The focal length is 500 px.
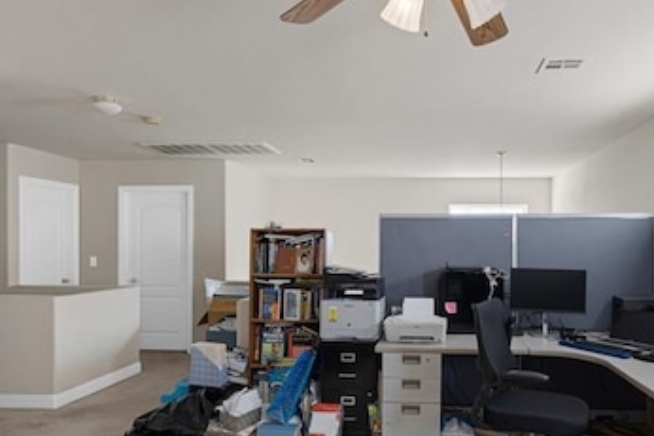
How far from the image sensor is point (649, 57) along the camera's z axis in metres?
2.65

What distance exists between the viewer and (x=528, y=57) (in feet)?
9.13

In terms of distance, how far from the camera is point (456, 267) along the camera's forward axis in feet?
12.3

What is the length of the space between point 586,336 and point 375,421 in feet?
5.23

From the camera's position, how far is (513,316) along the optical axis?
3.53 m

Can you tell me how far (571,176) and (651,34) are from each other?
443 centimetres

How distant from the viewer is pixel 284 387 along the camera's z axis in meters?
3.40

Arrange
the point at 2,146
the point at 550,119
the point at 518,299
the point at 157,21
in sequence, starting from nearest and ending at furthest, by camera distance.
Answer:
1. the point at 157,21
2. the point at 518,299
3. the point at 550,119
4. the point at 2,146

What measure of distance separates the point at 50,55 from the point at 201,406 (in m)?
2.36

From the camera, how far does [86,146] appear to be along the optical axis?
5.82 meters

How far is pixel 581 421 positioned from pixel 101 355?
14.4 ft

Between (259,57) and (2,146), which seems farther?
(2,146)

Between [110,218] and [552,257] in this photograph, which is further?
[110,218]

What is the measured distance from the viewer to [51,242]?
6285 millimetres

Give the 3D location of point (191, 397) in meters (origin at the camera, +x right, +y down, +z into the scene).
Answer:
(-0.91, 1.27, 3.62)

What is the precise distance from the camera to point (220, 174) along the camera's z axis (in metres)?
6.42

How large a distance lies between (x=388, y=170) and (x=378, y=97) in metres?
3.37

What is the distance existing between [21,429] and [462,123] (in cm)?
418

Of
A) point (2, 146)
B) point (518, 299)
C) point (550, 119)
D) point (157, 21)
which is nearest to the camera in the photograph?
point (157, 21)

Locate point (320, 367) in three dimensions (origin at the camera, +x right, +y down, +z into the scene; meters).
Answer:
(-0.02, 1.07, 3.52)

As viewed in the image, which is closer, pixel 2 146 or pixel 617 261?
pixel 617 261

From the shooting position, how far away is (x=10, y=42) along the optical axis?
3015 mm

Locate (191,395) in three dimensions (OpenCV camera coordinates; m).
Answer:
(-0.92, 1.27, 3.66)
